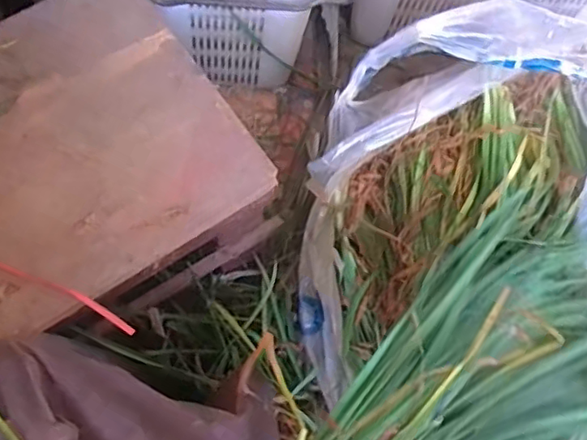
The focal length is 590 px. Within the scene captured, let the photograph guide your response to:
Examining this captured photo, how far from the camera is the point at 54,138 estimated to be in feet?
1.91

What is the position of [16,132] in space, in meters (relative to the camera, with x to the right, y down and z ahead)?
(-0.277, -0.087, 0.579)

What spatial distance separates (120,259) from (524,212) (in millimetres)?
408

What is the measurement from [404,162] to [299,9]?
11.56 inches

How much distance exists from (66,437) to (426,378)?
0.26 metres

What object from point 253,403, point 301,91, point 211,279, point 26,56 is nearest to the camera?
point 253,403

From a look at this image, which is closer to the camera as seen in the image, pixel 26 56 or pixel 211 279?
pixel 26 56

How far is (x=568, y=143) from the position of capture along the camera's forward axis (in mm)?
665

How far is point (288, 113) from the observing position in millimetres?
987

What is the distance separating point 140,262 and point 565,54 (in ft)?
1.67

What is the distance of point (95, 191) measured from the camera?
566mm

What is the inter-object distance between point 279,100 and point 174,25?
226 mm

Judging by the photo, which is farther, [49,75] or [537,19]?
[537,19]

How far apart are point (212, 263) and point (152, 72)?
235mm

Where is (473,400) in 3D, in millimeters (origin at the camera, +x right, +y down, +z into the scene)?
(144, 147, 488)

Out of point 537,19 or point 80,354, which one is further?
point 537,19

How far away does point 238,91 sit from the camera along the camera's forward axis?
3.282 ft

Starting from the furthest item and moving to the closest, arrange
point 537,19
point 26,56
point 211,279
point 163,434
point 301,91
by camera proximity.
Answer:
point 301,91 > point 211,279 > point 537,19 > point 26,56 > point 163,434

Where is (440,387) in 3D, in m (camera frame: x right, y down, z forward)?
(0.110, 0.127, 0.453)

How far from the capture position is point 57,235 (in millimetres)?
541

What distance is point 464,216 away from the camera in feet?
2.09

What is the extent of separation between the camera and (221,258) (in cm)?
71.7

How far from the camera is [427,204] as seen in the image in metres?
0.65
